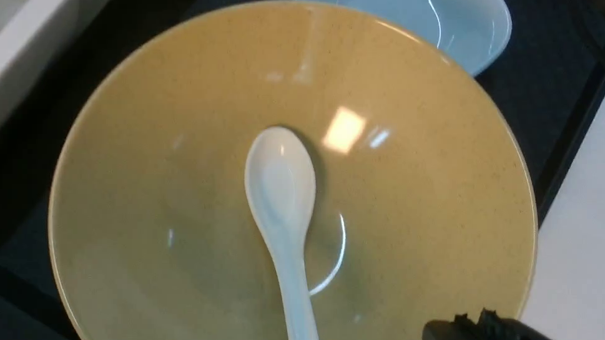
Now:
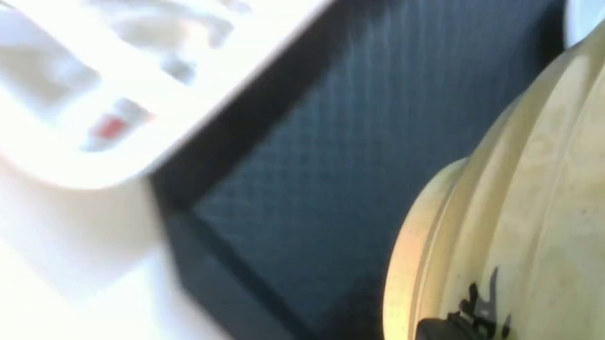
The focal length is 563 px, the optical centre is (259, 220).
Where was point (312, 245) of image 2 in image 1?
hidden
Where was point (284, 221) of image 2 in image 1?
hidden
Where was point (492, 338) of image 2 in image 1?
on the gripper
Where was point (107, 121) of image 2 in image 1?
out of view
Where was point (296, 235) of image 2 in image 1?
hidden
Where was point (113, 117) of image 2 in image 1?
out of view
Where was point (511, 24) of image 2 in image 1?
hidden
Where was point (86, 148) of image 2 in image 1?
out of view
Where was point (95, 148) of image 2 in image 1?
out of view
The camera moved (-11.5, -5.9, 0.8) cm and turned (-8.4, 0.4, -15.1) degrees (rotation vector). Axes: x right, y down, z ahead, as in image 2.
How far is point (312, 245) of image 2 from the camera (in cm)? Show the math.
Same point in image 1: hidden, so can't triangulate
Depth ≈ 31.7 cm
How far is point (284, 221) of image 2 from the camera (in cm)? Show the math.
Same point in image 1: hidden, so can't triangulate
Depth ≈ 31.6 cm
